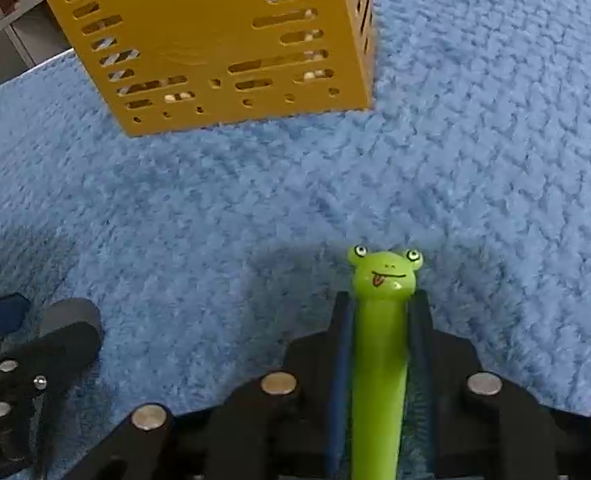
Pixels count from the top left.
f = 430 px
### how far away is the spot at pixel <277, 204> from the camera in this shot
a) 17.9 cm
b) 9.5 cm
a

### how far away is the spot at pixel <64, 8> from the camera in this shot
a) 37.1 cm
b) 17.2 cm
b

### What's the camera's distance to the spot at pixel <82, 261>?
a) 9.1 cm
b) 43.3 cm
c) 19.8 cm
d) 4.2 cm
c

### Can you measure the spot at pixel <259, 327> to the spot at pixel <462, 134>?
a) 18.5 cm
b) 11.5 cm
b

### depth of the spot at pixel <462, 134>
a) 25.9 cm
b) 16.9 cm
b

### What's the depth of the spot at pixel <277, 59> in this frame?
a) 31.7 cm
b) 55.3 cm
c) 18.1 cm
d) 10.4 cm
c

### The spot at pixel <277, 204> to the spot at pixel <64, 8>, how far?
a) 15.1 cm
b) 55.6 cm
c) 28.9 cm
d) 106.6 cm
a

